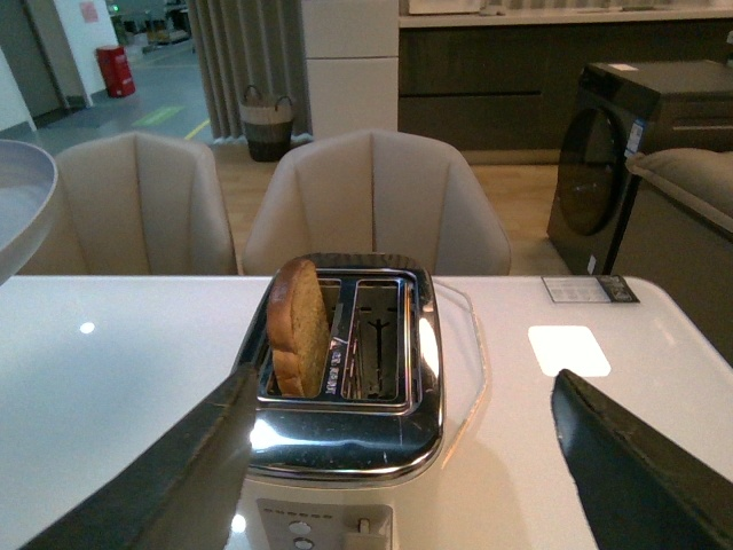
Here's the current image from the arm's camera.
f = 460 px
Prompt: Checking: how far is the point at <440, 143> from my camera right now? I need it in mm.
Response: 903 mm

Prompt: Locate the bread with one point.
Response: <299, 327>

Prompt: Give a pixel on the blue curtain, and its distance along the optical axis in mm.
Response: blue curtain not found

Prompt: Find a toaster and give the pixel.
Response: <345, 440>

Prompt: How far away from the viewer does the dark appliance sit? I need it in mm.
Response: 1669 mm

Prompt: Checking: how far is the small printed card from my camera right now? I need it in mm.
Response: 728 mm

